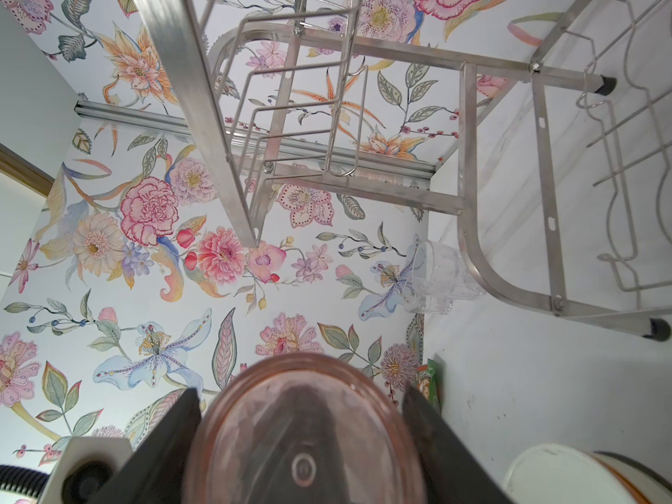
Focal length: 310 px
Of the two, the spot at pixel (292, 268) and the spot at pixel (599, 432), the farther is the spot at pixel (292, 268).
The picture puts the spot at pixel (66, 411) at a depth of 604 millimetres.
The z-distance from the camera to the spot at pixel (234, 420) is 79 millimetres.
